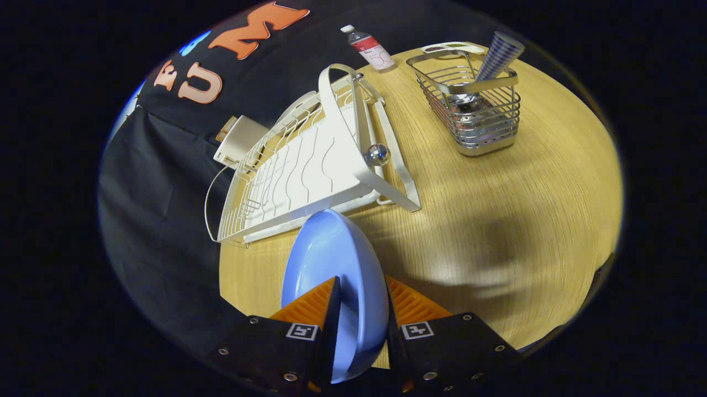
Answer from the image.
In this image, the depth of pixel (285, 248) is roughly 282 millimeters.
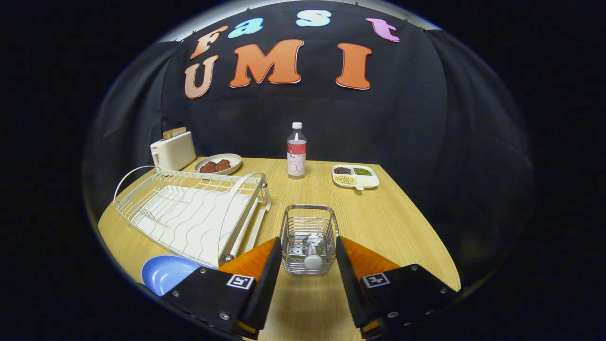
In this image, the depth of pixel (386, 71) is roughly 452 millimeters.
